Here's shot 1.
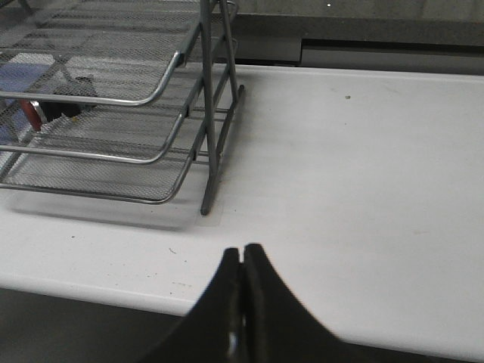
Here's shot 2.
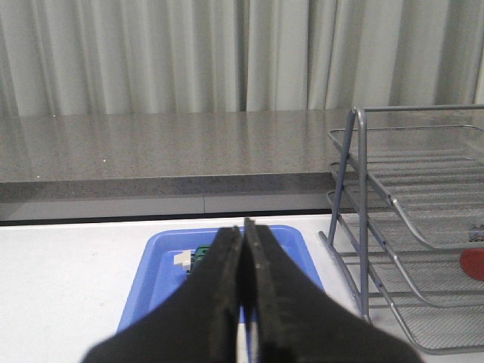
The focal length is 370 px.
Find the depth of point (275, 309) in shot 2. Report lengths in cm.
7.0 cm
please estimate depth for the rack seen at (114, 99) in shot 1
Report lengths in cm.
33.4 cm
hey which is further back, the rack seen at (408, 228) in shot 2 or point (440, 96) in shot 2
Point (440, 96) in shot 2
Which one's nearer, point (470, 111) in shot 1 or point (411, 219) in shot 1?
Point (411, 219) in shot 1
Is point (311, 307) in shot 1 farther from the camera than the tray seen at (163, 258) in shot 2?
No
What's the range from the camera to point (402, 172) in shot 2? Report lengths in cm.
59.7 cm
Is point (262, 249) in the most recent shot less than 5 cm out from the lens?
No
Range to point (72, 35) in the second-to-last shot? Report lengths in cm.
44.9 cm
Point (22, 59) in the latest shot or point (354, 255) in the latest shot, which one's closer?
Point (354, 255) in the latest shot
